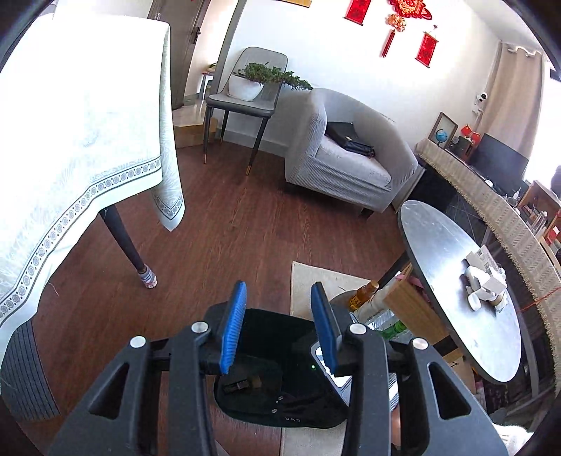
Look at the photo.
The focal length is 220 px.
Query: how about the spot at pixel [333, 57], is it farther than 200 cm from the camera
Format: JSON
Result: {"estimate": false}
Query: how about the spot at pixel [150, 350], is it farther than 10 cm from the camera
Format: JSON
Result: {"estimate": false}
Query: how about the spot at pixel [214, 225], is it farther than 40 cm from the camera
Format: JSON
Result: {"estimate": true}
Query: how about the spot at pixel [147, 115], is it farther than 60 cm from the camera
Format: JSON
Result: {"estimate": false}
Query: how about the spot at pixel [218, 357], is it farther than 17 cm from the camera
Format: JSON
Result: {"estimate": false}
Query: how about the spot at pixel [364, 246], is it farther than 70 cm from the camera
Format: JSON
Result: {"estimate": true}
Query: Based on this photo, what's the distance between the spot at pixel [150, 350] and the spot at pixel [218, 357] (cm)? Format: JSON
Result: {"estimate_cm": 3.1}
